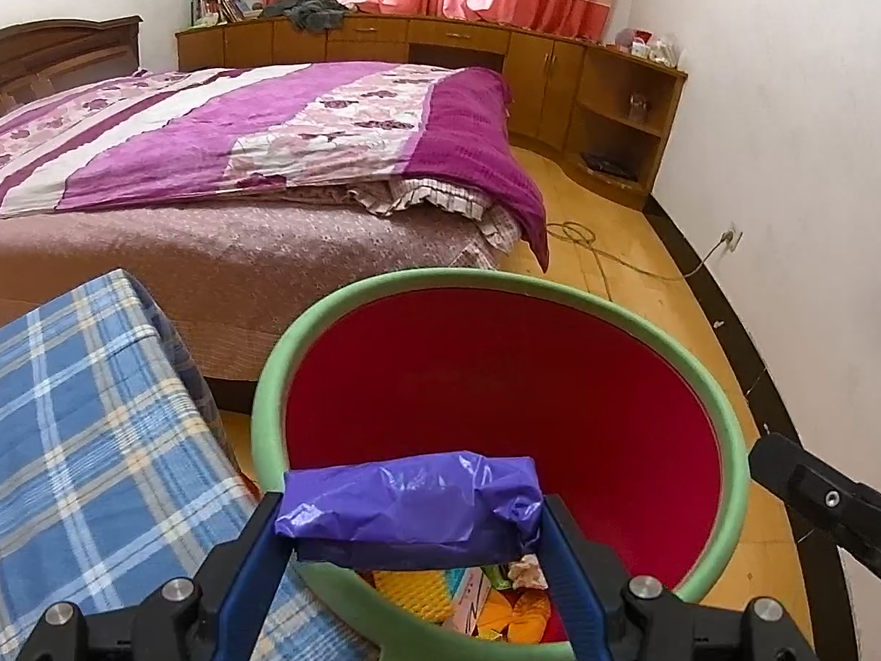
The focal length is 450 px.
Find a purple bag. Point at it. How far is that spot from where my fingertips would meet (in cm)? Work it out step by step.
Where the fingertips would meet: pixel (418, 501), depth ≈ 13.1 cm
Purple bag: pixel (450, 508), depth ≈ 11.0 cm
Ahead = object depth - fingertip depth = 11.0 - 13.1 = -2.1 cm
Right of the fingertips ≈ 0.8 cm
Down from the fingertips ≈ -0.3 cm
Total distance = sqrt(ahead^2 + right^2 + down^2) = sqrt((-2.1)^2 + 0.8^2 + (-0.3)^2) = 2.3 cm
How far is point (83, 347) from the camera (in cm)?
24.8
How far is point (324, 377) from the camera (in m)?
0.24
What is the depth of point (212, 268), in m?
0.60
